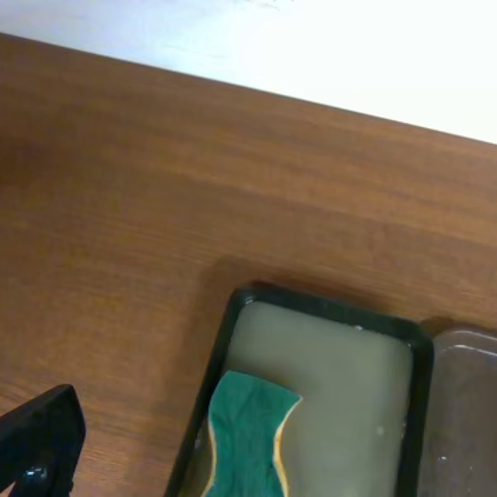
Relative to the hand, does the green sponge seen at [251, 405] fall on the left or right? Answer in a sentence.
From the hand's current position, the green sponge seen at [251, 405] is to the left.
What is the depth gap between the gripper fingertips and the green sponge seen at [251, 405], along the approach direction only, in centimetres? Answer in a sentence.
Along where the gripper points, the separation between its tips and the green sponge seen at [251, 405] is 20.5 centimetres.
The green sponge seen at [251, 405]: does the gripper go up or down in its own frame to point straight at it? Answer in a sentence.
To aim directly at the green sponge seen at [251, 405], the end effector must shift, in its own frame, down.
